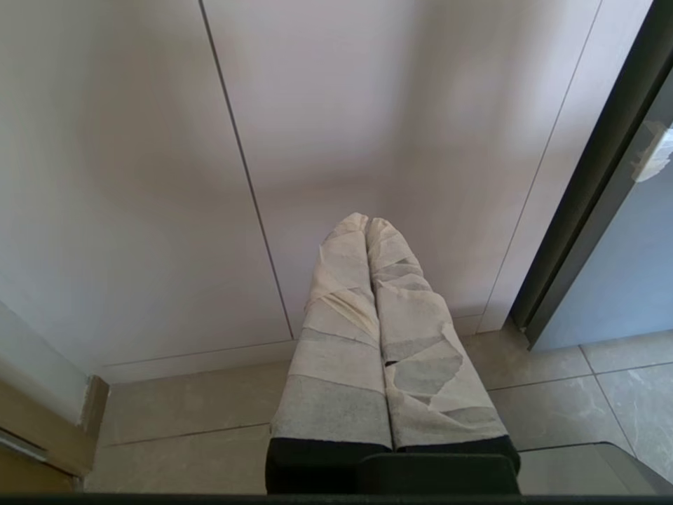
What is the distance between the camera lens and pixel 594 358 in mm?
1139

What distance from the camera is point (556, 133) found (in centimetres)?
70.2

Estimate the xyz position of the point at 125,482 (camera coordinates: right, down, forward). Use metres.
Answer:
(-0.452, 0.491, 0.967)

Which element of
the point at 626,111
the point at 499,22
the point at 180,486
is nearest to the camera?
the point at 499,22

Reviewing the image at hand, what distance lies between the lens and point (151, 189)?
2.140ft

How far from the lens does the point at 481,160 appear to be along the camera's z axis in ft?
2.365

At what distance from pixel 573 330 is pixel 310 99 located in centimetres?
82.9

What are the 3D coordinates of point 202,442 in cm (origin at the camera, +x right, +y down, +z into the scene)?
(-30.2, 42.3, 101.9)

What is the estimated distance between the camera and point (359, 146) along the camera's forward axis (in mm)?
659

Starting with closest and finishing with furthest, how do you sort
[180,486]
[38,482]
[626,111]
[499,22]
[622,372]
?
[499,22]
[626,111]
[38,482]
[180,486]
[622,372]

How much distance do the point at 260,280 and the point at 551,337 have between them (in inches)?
26.97

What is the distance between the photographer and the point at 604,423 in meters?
1.045

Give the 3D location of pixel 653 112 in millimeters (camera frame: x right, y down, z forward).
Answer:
(427, -189, 637)

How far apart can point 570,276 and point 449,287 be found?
231 millimetres

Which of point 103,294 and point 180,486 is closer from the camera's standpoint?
point 103,294

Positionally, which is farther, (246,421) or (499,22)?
(246,421)

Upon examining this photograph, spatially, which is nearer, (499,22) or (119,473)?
(499,22)

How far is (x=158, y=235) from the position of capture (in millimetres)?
725

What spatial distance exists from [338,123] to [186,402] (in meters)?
0.778

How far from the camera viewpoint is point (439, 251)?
2.914ft

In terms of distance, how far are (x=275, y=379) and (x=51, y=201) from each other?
0.650 meters

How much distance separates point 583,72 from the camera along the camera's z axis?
2.046 ft

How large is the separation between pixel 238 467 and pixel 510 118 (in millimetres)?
860
